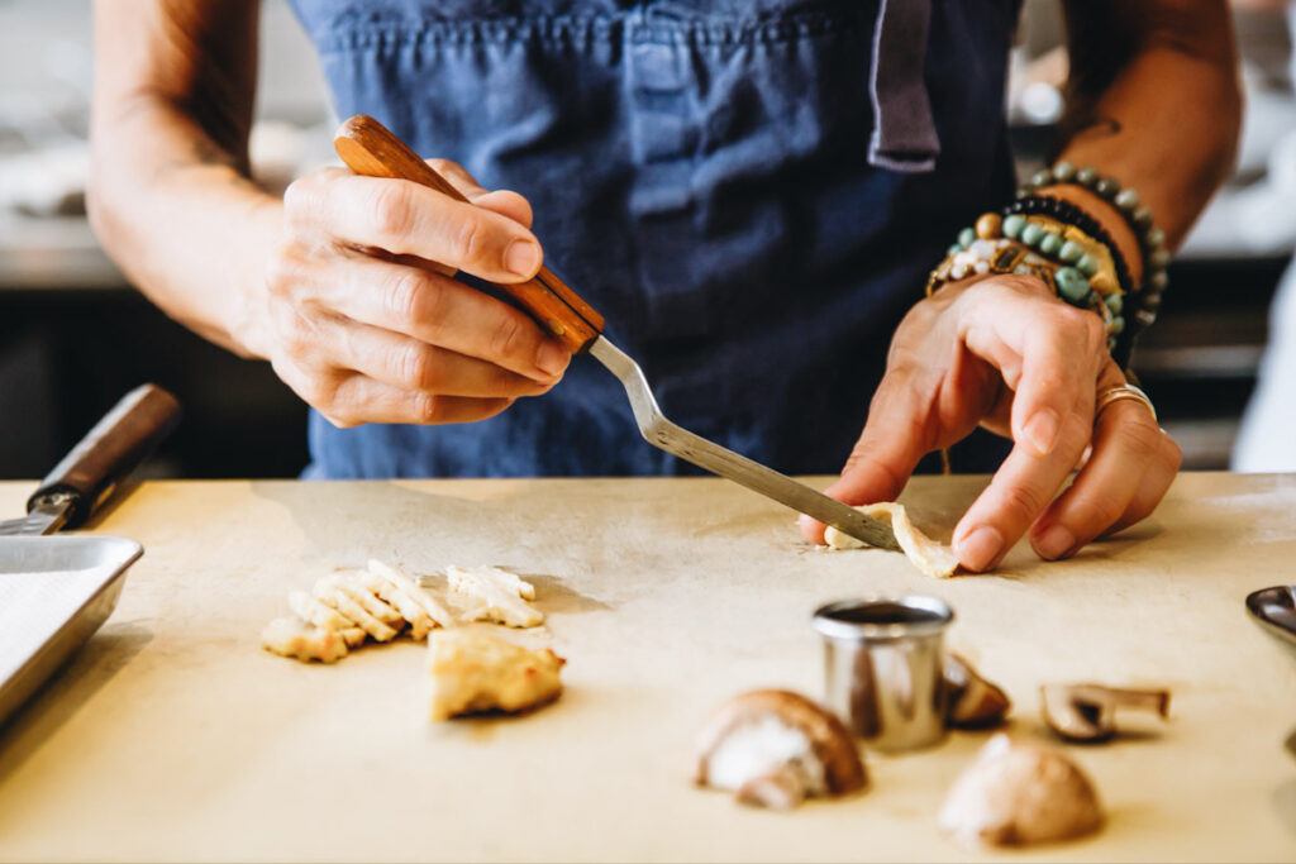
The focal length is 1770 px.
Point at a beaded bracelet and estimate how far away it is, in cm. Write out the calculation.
Pixel: (1040, 259)
Opposite edges: (961, 238), (1121, 287)
Apparent size = sqrt((1121 - 961)^2 + (287 - 238)^2) = 167 px
True size: about 6.7 cm
Distance = focal length * true size / apparent size = 1770 * 6.7 / 167 = 71.0 cm
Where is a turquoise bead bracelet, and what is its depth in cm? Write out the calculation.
Pixel: (1134, 222)
Opposite edges: (1066, 162), (1165, 291)
Apparent size = sqrt((1165 - 1066)^2 + (291 - 162)^2) = 163 px
True size: about 6.8 cm
Distance = focal length * true size / apparent size = 1770 * 6.8 / 163 = 73.8 cm
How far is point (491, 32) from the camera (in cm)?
74.9
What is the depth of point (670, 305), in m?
0.763
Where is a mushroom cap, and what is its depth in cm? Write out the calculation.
Pixel: (797, 719)
Opposite edges: (713, 715), (858, 753)
Apparent size = sqrt((858 - 713)^2 + (753 - 715)^2) = 150 px
True size: about 3.9 cm
Distance = focal length * true size / apparent size = 1770 * 3.9 / 150 = 46.0 cm
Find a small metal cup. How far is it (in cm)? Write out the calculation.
Pixel: (886, 668)
Opposite edges: (870, 600), (906, 749)
Apparent size = sqrt((906 - 870)^2 + (749 - 600)^2) = 153 px
True size: about 4.1 cm
Distance = focal length * true size / apparent size = 1770 * 4.1 / 153 = 47.4 cm
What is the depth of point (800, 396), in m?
0.785
